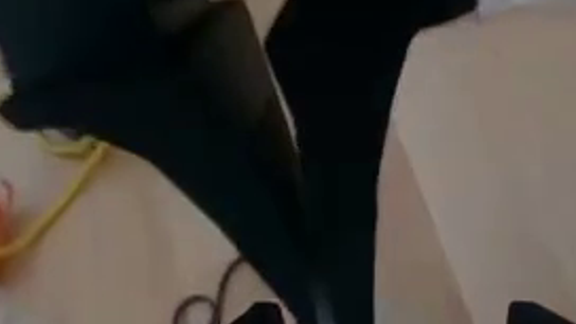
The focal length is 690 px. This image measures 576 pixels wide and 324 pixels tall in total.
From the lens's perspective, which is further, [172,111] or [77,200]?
[77,200]

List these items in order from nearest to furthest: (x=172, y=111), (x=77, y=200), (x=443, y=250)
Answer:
(x=172, y=111) → (x=443, y=250) → (x=77, y=200)

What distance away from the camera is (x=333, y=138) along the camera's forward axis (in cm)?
10.7

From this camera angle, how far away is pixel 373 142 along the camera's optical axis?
108mm

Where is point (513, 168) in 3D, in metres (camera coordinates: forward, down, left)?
(0.316, 0.003, -0.106)

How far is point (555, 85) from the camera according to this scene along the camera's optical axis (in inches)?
12.99

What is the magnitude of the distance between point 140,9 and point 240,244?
0.043m

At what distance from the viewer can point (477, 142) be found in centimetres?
33.0

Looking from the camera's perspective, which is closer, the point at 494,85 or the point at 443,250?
the point at 443,250

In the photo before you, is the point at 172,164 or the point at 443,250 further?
the point at 443,250

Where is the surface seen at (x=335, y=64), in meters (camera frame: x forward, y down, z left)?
(0.097, -0.013, -0.007)

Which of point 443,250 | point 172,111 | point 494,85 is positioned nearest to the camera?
point 172,111

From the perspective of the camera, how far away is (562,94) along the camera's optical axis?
0.327 meters

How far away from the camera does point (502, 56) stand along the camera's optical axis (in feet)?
1.147

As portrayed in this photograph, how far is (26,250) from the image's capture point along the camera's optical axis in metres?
0.398

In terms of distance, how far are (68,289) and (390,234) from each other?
177 millimetres

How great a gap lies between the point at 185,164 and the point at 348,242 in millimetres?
31

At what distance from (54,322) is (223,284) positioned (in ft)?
0.320

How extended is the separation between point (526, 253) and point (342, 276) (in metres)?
0.197

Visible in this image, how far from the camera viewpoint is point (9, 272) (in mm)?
393

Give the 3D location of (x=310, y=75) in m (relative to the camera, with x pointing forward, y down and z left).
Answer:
(0.098, -0.012, -0.003)

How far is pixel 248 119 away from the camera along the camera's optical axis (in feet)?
0.385

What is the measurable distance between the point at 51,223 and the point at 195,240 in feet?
0.315
